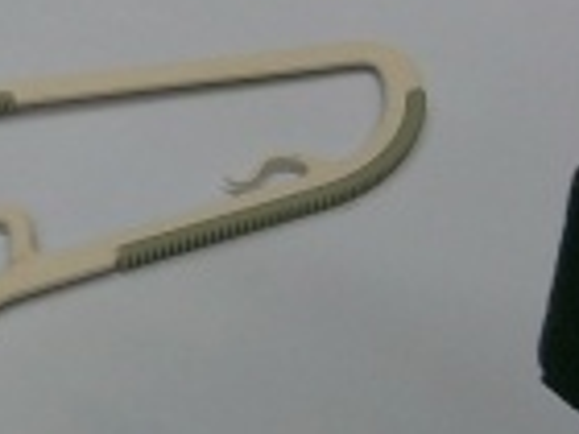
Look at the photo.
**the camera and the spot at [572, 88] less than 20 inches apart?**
yes

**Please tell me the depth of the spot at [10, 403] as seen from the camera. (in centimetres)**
21.6 centimetres

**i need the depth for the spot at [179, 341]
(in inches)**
9.2 inches

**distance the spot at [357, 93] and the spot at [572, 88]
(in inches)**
2.7 inches

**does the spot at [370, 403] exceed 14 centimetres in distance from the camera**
yes

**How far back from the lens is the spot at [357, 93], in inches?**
12.2 inches

